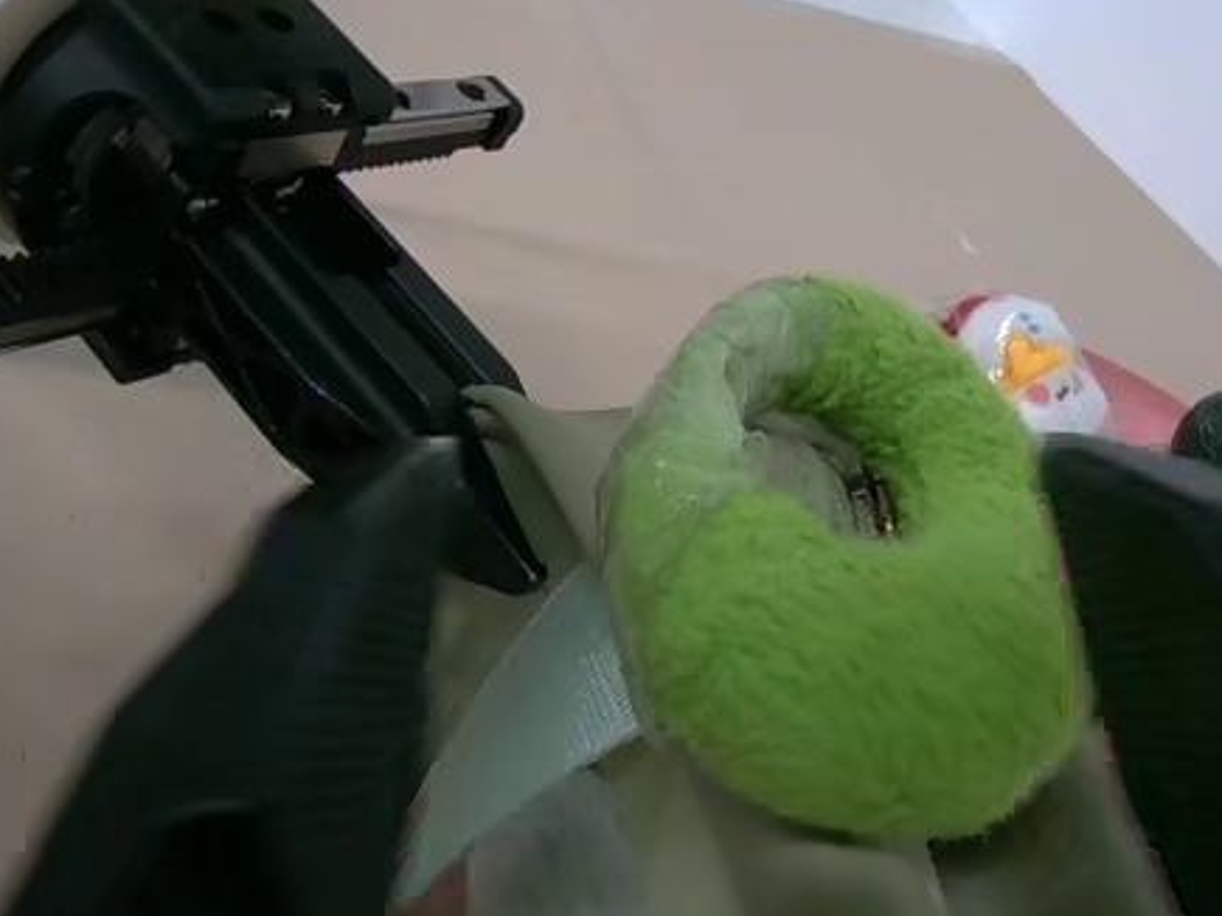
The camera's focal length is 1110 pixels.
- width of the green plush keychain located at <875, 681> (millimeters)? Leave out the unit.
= 42
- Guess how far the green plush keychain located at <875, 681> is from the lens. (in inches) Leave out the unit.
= 3.6
